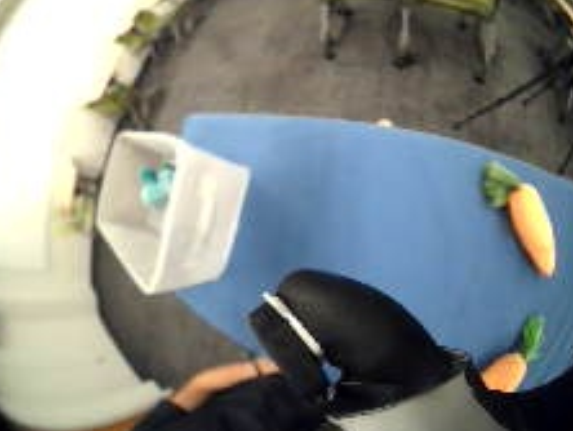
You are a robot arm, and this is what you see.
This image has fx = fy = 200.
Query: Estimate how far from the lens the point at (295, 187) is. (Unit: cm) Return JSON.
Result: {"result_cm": 34.8}
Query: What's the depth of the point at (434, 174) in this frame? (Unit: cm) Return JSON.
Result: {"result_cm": 26.9}
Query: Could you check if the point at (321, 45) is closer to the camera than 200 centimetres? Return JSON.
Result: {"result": true}
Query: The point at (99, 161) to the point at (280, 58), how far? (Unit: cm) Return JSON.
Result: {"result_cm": 248.1}
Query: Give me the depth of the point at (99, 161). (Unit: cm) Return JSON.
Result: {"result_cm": 177.5}
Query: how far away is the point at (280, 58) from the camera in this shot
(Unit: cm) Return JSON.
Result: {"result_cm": 120.8}
